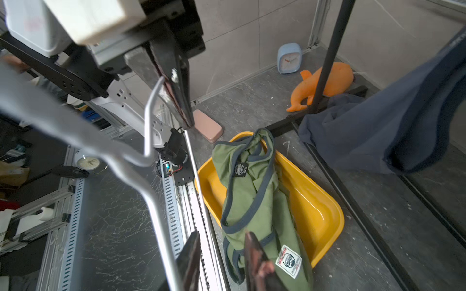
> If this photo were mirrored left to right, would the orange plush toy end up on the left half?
yes
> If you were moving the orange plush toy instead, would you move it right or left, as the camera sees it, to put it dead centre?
left
